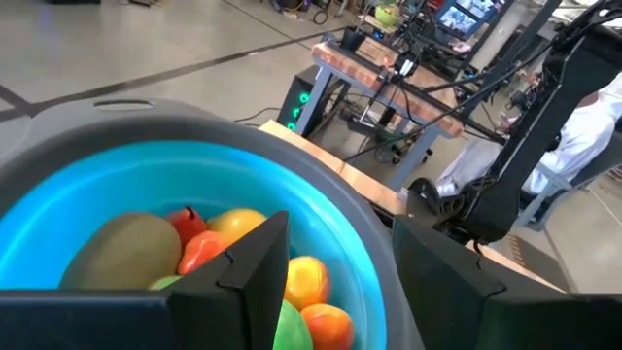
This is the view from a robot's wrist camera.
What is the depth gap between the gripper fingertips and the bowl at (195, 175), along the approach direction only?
4.2 inches
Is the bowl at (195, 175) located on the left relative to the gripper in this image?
yes
